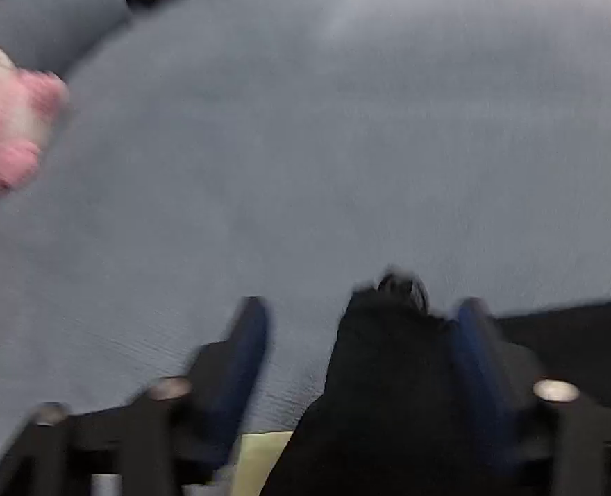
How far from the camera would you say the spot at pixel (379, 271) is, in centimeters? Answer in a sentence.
The spot at pixel (379, 271) is at a depth of 18.2 cm.
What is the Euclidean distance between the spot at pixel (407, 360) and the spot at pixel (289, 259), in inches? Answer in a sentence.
Measured in 3D, the distance from the spot at pixel (407, 360) to the spot at pixel (289, 259) is 3.2 in.
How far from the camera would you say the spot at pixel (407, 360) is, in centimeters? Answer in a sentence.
In camera coordinates, the spot at pixel (407, 360) has a depth of 13.9 cm.
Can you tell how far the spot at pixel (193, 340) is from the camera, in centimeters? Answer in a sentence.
In camera coordinates, the spot at pixel (193, 340) has a depth of 18.7 cm.
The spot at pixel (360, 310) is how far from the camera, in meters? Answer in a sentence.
Seen from the camera, the spot at pixel (360, 310) lies at a depth of 0.159 m.
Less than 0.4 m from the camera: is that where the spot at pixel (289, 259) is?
Yes
